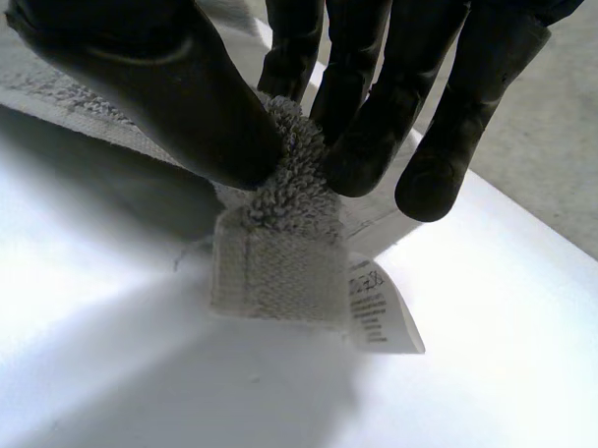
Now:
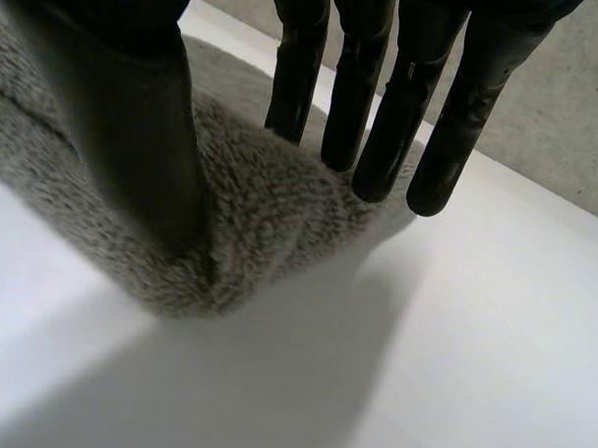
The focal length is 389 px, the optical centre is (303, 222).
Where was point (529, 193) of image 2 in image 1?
[503, 209]
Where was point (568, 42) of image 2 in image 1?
[558, 70]
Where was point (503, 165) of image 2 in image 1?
[485, 181]
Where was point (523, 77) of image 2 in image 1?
[514, 98]
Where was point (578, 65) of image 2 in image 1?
[566, 93]
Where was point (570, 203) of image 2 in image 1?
[545, 225]
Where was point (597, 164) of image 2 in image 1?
[576, 190]
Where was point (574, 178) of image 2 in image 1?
[553, 201]
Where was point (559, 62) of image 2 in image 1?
[548, 88]
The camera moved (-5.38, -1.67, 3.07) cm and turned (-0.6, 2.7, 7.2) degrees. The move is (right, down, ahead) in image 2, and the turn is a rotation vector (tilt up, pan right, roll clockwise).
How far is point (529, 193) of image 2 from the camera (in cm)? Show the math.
Match in image 1: (503, 209)
Lens distortion: small
Corrected for the turn = (503, 209) rotated by (0.6, -2.7, -7.2) degrees = (477, 182)
Disparity in x = 477 − 529 = -52 px
Pixels from centre = 477 − 303 = 174 px
Depth = (focal length × move right − pixels from centre × move ahead) ÷ disparity = (389 × (-5.38) − 174 × 3.07) ÷ (-52) = (-2092.82 − 534.18) ÷ (-52) = -2627 ÷ (-52) = 50.5 cm
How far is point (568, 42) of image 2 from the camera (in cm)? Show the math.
Match in image 1: (558, 70)
Lens distortion: small
Corrected for the turn = (558, 70) rotated by (0.6, -2.7, -7.2) degrees = (513, 41)
Disparity in x = 513 − 568 = -55 px
Pixels from centre = 513 − 303 = 210 px
Depth = (focal length × move right − pixels from centre × move ahead) ÷ disparity = (389 × (-5.38) − 210 × 3.07) ÷ (-55) = (-2092.82 − 644.7) ÷ (-55) = -2737.52 ÷ (-55) = 49.8 cm
